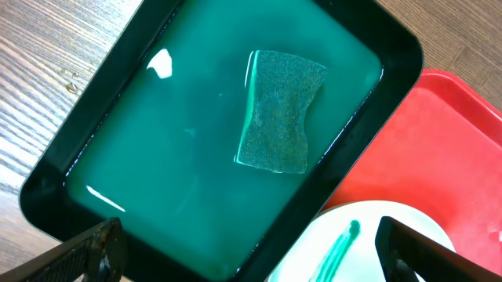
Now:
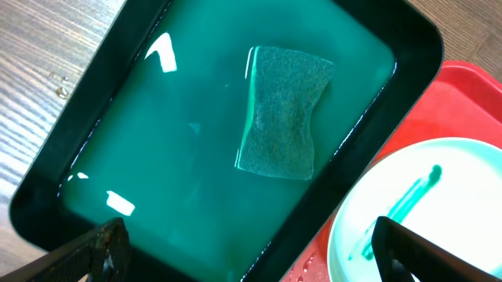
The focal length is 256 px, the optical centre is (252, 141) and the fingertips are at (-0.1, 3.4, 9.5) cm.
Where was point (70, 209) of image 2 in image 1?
[74, 199]
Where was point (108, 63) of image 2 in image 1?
[118, 62]
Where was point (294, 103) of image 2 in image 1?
[290, 102]
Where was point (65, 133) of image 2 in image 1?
[75, 126]
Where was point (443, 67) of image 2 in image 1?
[424, 75]
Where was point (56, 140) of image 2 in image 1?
[67, 131]
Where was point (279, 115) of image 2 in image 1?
[276, 113]
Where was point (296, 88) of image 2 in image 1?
[292, 89]
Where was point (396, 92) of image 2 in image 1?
[382, 95]
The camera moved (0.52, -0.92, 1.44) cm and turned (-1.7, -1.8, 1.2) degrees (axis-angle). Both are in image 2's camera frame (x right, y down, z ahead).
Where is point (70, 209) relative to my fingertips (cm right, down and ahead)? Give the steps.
In image 1: (74, 199)
Lens distortion: small
With the camera's turn undone = (74, 199) rotated by (1.7, 1.8, -1.2) degrees = (88, 193)
Disparity in x = 88 − 70 = 18 px
Pixels from centre = 88 − 252 = -164 px
Depth = (focal length × move right − pixels from centre × move ahead) / disparity = (256 × 0.52 − (-164) × 1.44) / 18 = (133.12 − (-236.16)) / 18 = 369.28 / 18 = 20.5 cm
Right of the camera ≈ -14.8 cm
Down from the camera ≈ 5.5 cm
Offset = (right, down, depth) − fingertips = (-14.8, 5.5, 20.5) − (-0.1, 3.4, 9.5) = (-14.7, 2.1, 11.0) cm
Would the fingertips close on that exact spot? no
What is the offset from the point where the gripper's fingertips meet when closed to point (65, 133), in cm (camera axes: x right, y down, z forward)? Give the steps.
In image 1: (75, 126)
Lens distortion: small
With the camera's turn undone = (75, 126) rotated by (1.7, 1.8, -1.2) degrees = (86, 122)
Disparity in x = 86 − 65 = 21 px
Pixels from centre = 86 − 252 = -166 px
Depth = (focal length × move right − pixels from centre × move ahead) / disparity = (256 × 0.52 − (-166) × 1.44) / 21 = (133.12 − (-239.04)) / 21 = 372.16 / 21 = 17.7 cm
Right of the camera ≈ -13.1 cm
Down from the camera ≈ -0.6 cm
Offset = (right, down, depth) − fingertips = (-13.1, -0.6, 17.7) − (-0.1, 3.4, 9.5) = (-13.0, -4.0, 8.2) cm
Would the fingertips close on that exact spot? no
